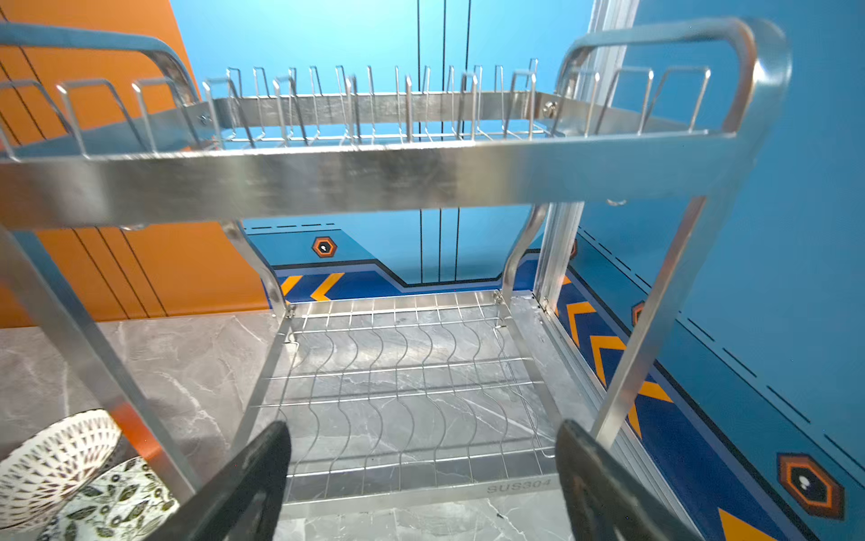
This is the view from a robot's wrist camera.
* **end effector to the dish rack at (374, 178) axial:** 8.7 centimeters
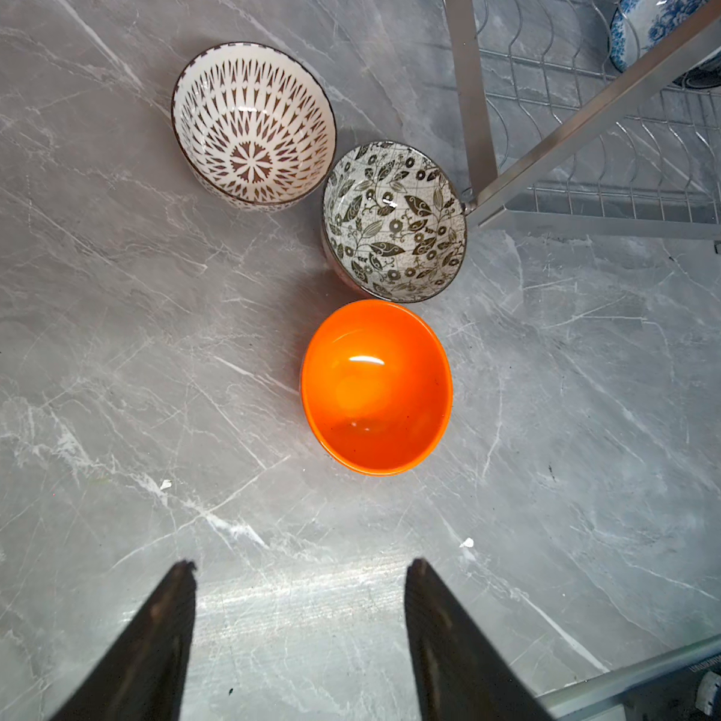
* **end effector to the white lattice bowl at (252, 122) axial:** 29.9 centimeters
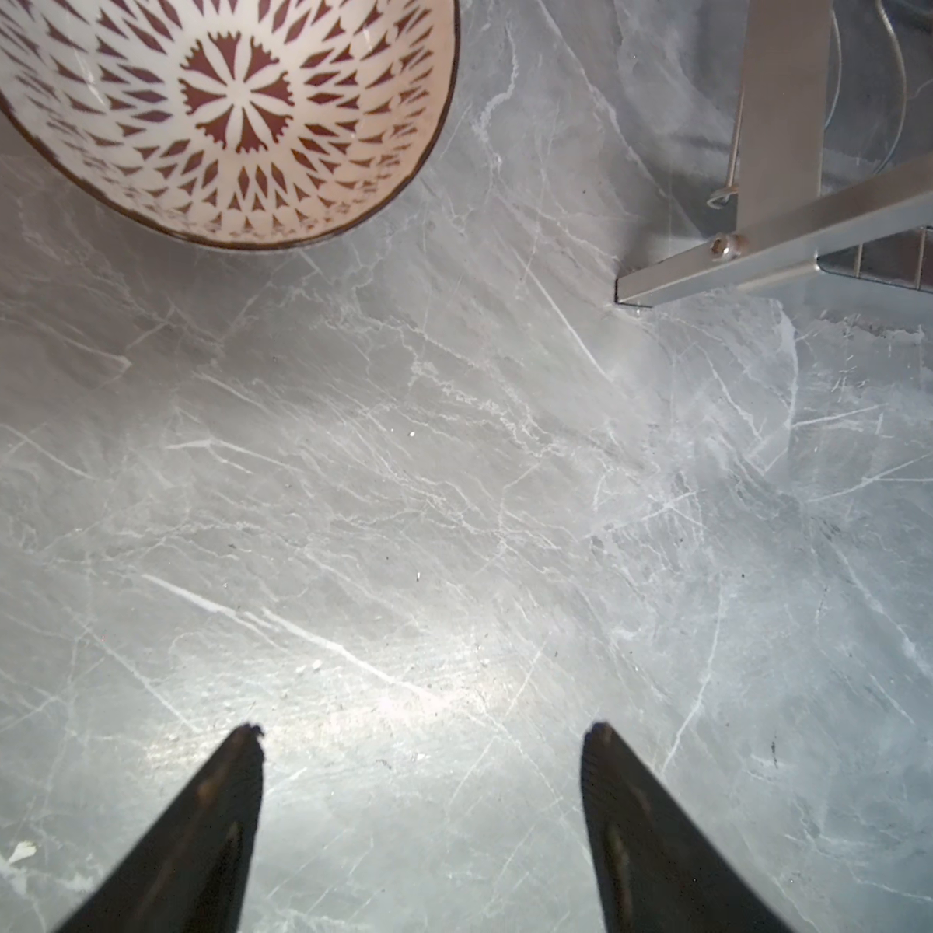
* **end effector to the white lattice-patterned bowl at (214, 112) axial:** 12.8 centimeters
